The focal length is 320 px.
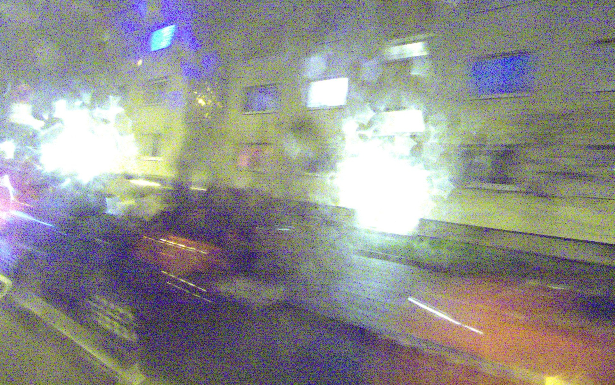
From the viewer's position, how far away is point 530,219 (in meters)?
9.33

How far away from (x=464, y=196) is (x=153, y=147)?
15603 mm

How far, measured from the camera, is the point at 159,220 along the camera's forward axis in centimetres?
253

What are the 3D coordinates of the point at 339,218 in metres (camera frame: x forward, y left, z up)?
(13.01, -1.27, -0.67)

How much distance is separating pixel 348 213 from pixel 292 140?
13.8 ft

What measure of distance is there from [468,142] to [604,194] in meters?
3.97

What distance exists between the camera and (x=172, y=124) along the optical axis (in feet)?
50.8

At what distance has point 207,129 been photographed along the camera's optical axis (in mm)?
16080

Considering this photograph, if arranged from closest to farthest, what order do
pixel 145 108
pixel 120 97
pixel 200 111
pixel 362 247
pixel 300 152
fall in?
pixel 362 247 → pixel 300 152 → pixel 200 111 → pixel 145 108 → pixel 120 97

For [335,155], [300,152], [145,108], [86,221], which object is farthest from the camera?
[145,108]

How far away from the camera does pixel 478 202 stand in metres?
10.1

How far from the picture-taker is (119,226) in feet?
8.97

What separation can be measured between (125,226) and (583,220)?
1085 centimetres

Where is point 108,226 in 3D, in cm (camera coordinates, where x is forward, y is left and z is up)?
(280, 177, -21)

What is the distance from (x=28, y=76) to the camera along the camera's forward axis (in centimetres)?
2937

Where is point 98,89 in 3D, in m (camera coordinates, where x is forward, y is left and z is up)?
(21.27, 14.17, 7.20)

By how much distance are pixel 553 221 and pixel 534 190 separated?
2.39m

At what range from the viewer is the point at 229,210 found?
3.57 meters

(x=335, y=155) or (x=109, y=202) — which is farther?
(x=335, y=155)

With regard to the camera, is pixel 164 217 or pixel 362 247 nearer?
pixel 164 217

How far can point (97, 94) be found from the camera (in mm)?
21250

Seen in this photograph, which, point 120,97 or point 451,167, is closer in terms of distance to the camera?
point 451,167

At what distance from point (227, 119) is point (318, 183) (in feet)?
22.3
